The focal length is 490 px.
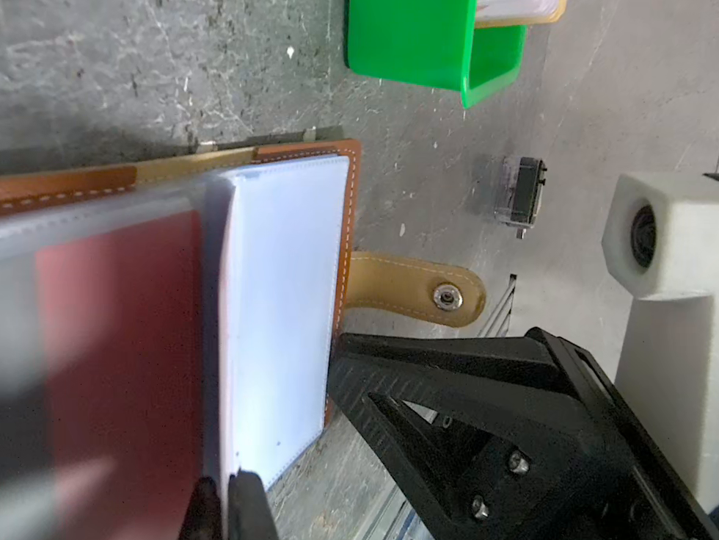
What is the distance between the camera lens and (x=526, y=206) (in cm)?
50.9

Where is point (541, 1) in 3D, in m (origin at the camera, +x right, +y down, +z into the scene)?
(0.053, -0.077, 0.165)

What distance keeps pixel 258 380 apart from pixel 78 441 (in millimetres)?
63

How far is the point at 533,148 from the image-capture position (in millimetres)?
690

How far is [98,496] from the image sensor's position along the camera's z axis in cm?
9.1

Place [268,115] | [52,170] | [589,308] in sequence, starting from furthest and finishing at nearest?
[589,308]
[268,115]
[52,170]

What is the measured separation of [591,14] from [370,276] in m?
0.618

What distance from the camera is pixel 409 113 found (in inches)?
9.28

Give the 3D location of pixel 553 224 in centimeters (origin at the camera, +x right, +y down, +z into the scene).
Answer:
(24.0, -6.1, 73.7)

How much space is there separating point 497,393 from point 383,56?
0.346ft

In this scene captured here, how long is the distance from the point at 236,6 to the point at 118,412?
0.089 meters

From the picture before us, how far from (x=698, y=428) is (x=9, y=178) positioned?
0.621 feet

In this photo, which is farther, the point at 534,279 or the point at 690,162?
the point at 534,279

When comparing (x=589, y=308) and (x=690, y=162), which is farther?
(x=589, y=308)

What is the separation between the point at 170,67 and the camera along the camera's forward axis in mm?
94

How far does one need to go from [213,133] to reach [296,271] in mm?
50

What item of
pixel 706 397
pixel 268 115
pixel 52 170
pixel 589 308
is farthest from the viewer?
pixel 589 308

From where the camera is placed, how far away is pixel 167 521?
0.114 m

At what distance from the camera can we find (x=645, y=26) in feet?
2.140

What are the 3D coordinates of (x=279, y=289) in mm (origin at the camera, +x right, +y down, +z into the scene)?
(-24, 5, 142)

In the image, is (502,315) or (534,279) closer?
(502,315)

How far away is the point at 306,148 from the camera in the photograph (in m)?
0.150

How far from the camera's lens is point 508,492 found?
0.588ft
